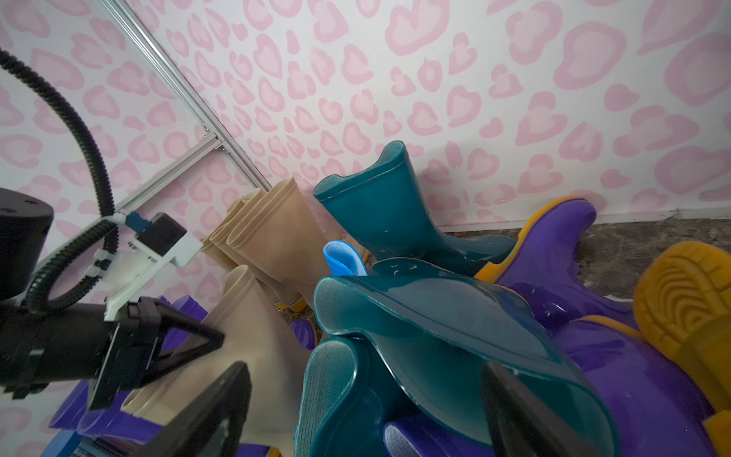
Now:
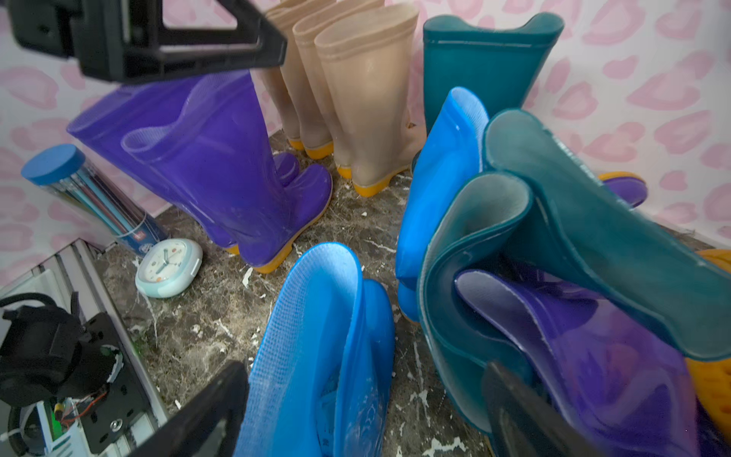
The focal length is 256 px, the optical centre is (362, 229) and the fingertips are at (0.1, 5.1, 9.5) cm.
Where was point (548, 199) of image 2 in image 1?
[376, 348]
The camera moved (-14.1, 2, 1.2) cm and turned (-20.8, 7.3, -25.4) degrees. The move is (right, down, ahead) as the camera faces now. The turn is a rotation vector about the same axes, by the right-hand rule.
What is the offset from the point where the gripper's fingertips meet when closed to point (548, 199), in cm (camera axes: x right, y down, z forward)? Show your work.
In image 1: (376, 348)
Lens distortion: small
Without the rotation = (376, 348) rotated by (20.8, -7.3, 25.4) degrees = (315, 239)
Parallax in x = 315 - 548 = -233 px
Pixels from centre = 315 - 362 = -47 px
Depth = (focal length * move right - pixels from centre * move ahead) / parallax = (256 * (-14.1) - (-47) * 1.2) / (-233) = (-3609.6 - (-56.4)) / (-233) = -3553.2 / (-233) = 15.2 cm
Right of the camera = (x - centre x) * depth / focal length = (548 - 362) * 15.2 / 256 = 11.0 cm
Down from the camera = (y - centre y) * depth / focal length = (199 - 229) * 15.2 / 256 = -1.8 cm
From the fingertips = (right, down, depth) - fingertips = (11.0, -1.8, 15.2) - (0.1, 5.1, 9.5) = (10.9, -6.9, 5.7) cm
Between the fingers? no
